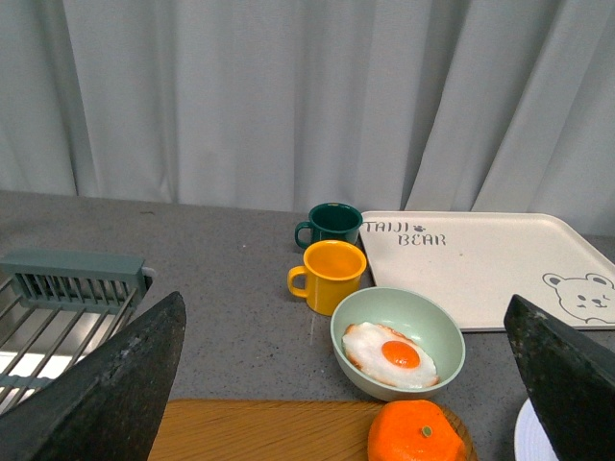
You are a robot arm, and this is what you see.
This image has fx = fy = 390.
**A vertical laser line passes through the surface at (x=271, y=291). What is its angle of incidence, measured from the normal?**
0 deg

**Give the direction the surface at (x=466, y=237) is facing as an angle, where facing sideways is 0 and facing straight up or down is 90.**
87 deg

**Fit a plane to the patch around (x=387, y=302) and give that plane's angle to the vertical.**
24 deg

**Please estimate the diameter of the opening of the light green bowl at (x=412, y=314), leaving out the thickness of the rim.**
0.122 meters

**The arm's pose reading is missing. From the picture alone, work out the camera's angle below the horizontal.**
32 deg

